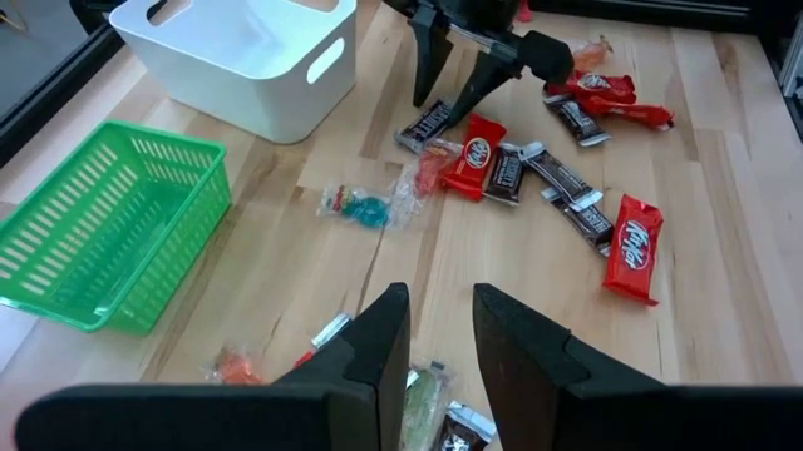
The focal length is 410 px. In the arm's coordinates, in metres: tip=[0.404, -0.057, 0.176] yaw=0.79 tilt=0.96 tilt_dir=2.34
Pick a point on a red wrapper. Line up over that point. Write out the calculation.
Red wrapper: at (640, 221)
Where the gripper would land: (416, 421)
Offset right in the picture ≈ 0.177 m
Offset up in the picture ≈ 0.139 m
Picture right, in the arm's axes = (cos(yaw), sin(yaw)) = (cos(0.79), sin(0.79)) = (0.704, 0.710)
Picture up, in the arm's axes = (-sin(yaw), cos(yaw)) = (-0.710, 0.704)
Move = offset right × picture right + offset up × picture up = 0.177 × (0.704, 0.710) + 0.139 × (-0.710, 0.704) = (0.026, 0.224) m
Target = tip + move = (0.404, -0.057) + (0.026, 0.224) = (0.430, 0.167) m
Length of the move = √(0.026² + 0.224²) = 0.226 m
Lined up before the move (within 0.02 m)? 0.226 ≥ 0.02, so no
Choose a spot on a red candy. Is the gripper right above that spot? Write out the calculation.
Red candy: at (650, 114)
Where the gripper would land: (416, 421)
Offset right in the picture ≈ 0.225 m
Offset up in the picture ≈ 0.260 m
Picture right, in the arm's axes = (cos(yaw), sin(yaw)) = (cos(0.79), sin(0.79)) = (0.704, 0.710)
Picture up, in the arm's axes = (-sin(yaw), cos(yaw)) = (-0.710, 0.704)
Move = offset right × picture right + offset up × picture up = 0.225 × (0.704, 0.710) + 0.260 × (-0.710, 0.704) = (-0.026, 0.343) m
Target = tip + move = (0.404, -0.057) + (-0.026, 0.343) = (0.378, 0.286) m
Length of the move = √((-0.026)² + 0.343²) = 0.344 m
Lined up (within 0.02 m)? 0.344 ≥ 0.02, so no
